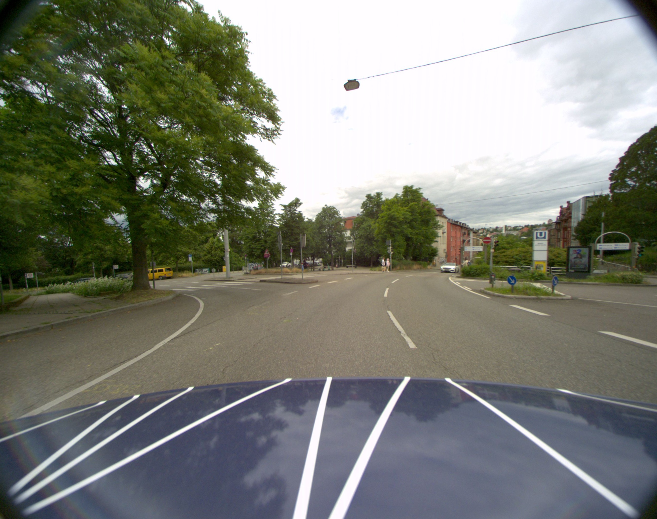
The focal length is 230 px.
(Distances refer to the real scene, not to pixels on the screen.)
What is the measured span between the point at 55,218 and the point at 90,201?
1.22 meters

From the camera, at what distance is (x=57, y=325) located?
5744mm

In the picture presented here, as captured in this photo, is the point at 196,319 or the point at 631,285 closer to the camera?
the point at 196,319

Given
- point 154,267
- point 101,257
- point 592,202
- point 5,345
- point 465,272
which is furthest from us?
point 592,202

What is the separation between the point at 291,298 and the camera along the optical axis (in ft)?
33.1

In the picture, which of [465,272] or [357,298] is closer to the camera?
[357,298]

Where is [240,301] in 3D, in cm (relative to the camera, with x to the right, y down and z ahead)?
(-364, 163, 942)

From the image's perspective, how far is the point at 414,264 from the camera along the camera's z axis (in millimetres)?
34578

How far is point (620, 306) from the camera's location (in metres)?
8.15

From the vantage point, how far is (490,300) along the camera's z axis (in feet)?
30.8

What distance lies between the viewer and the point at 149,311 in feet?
25.9

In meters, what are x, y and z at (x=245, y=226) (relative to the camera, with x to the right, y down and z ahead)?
(-3.97, -1.70, 10.91)

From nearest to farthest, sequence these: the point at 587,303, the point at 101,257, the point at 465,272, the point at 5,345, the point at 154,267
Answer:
the point at 5,345
the point at 587,303
the point at 154,267
the point at 465,272
the point at 101,257

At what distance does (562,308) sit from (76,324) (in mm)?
14495

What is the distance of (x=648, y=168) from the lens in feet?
109

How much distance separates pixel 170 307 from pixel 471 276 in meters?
21.3

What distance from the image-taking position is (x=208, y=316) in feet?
22.9

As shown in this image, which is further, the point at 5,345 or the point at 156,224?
the point at 156,224

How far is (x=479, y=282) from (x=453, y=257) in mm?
59388

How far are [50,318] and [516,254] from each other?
1198 inches

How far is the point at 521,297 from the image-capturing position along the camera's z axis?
9.37 m

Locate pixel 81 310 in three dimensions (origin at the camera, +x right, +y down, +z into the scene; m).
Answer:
(-8.57, 1.65, 7.98)

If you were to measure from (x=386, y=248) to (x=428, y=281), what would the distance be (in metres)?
14.1
